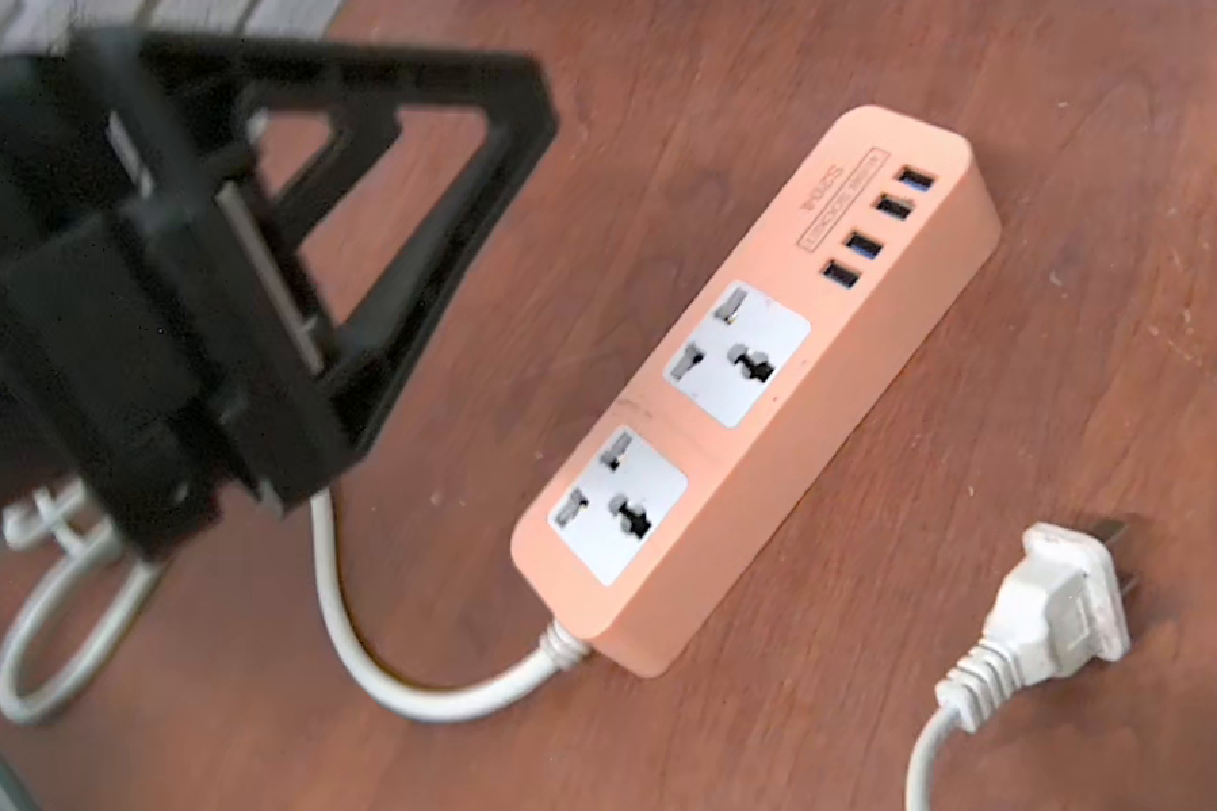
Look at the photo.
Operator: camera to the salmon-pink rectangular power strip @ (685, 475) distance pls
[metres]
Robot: 0.236
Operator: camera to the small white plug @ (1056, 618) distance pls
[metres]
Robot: 0.189
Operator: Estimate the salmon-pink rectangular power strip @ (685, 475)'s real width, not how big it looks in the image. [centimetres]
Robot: 5.6
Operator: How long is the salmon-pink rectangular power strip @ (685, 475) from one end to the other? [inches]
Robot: 6.3
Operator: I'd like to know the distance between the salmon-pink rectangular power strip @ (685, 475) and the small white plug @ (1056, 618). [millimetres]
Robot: 96
